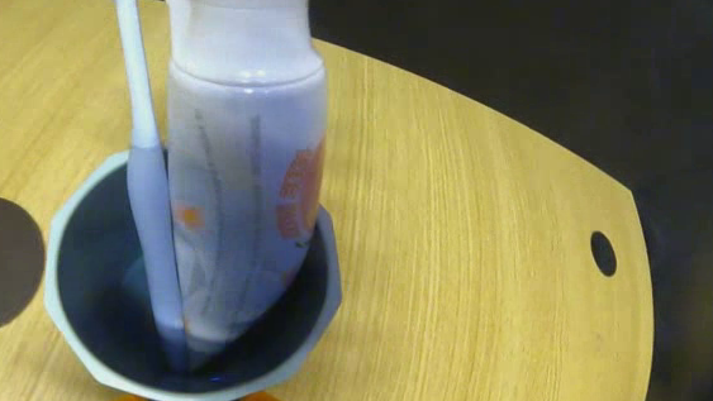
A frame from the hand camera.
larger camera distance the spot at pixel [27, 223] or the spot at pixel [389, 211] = spot at pixel [389, 211]
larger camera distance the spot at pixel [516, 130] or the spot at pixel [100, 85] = spot at pixel [516, 130]
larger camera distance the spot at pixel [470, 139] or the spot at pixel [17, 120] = spot at pixel [470, 139]
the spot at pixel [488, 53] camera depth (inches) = 12.8
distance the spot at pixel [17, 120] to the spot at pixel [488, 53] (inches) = 14.5
